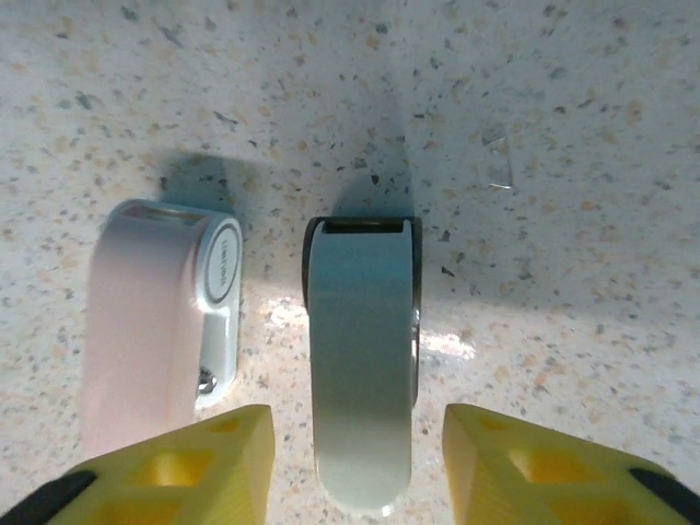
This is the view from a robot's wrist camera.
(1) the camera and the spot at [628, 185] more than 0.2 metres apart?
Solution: No
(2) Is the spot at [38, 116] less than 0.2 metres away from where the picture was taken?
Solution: Yes
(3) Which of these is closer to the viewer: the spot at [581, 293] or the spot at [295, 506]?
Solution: The spot at [581, 293]
